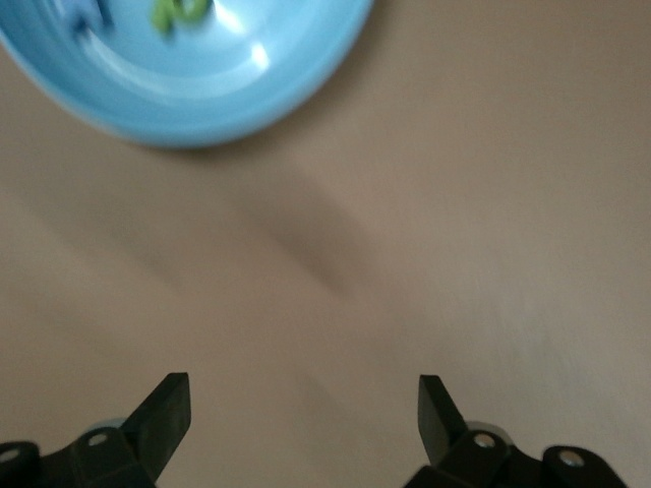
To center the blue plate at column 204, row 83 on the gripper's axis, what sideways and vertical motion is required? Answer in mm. 53 mm to the left and 143 mm up.
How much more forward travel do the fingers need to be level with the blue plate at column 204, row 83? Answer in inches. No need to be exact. 2 in.
